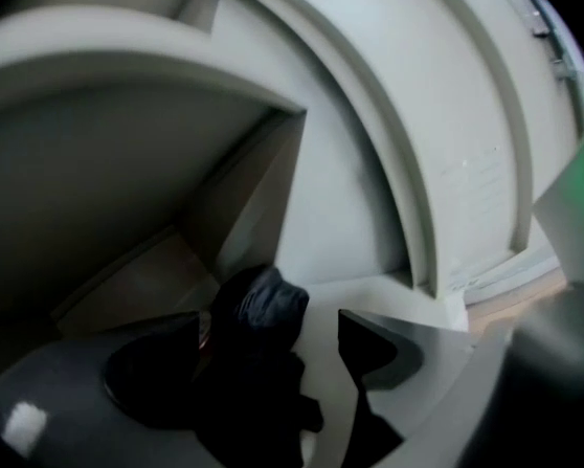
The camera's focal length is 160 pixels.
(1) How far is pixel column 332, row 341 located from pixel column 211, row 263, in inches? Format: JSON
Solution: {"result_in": 10.9}
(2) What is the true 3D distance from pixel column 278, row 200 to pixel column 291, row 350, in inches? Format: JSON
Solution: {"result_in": 6.4}
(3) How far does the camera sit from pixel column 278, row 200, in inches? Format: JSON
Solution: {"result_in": 6.6}
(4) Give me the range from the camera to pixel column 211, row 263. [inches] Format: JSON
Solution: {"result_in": 12.1}
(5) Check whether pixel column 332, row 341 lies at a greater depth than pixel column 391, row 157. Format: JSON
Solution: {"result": true}
